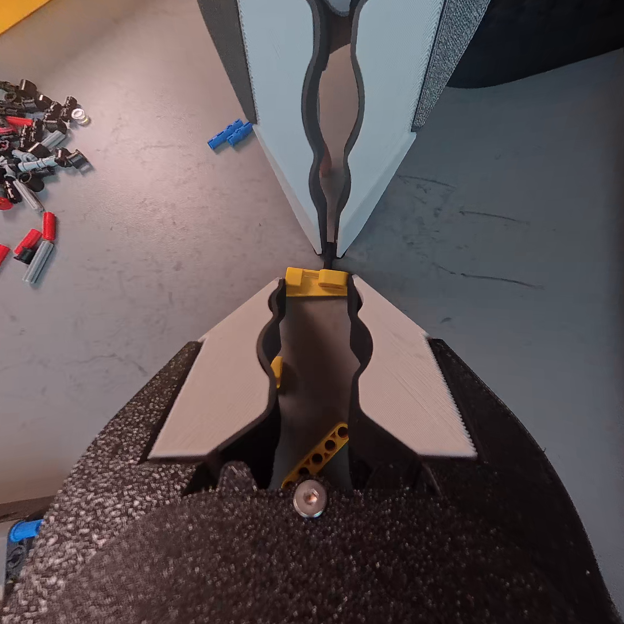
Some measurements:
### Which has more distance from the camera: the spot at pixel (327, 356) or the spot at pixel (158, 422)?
the spot at pixel (327, 356)

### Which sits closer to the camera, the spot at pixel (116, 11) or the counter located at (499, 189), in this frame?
the counter located at (499, 189)

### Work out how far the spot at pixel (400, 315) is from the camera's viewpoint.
approx. 0.106 m

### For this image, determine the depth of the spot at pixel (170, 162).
approx. 0.175 m

